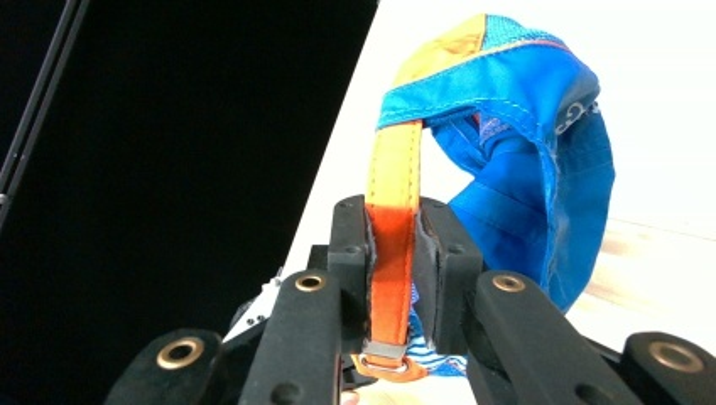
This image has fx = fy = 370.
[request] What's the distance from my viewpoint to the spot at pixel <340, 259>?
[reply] Its depth is about 7.7 cm.
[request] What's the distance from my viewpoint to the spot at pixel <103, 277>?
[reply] Its depth is about 100.3 cm.
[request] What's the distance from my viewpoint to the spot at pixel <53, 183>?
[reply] Its depth is about 89.5 cm.
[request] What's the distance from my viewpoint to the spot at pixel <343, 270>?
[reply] Its depth is about 7.7 cm.
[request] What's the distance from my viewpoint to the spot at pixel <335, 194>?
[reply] Its depth is about 55.3 cm.
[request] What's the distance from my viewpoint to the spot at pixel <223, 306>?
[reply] Its depth is about 121.6 cm.
